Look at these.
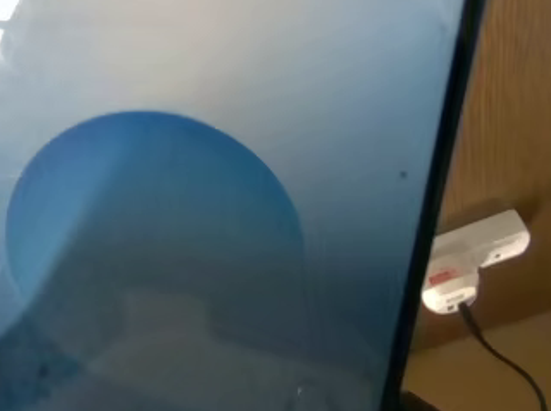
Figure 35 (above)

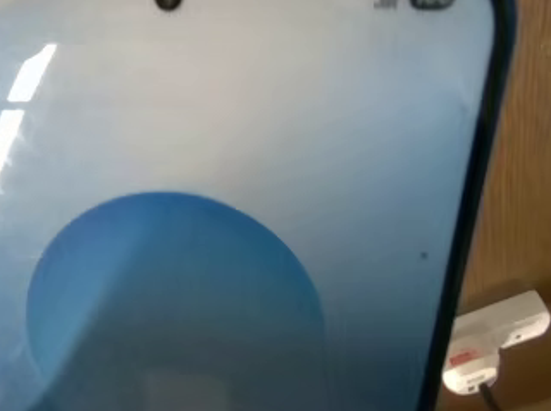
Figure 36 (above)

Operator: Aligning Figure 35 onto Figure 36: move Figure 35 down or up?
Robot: Down.
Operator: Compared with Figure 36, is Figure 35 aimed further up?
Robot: No.
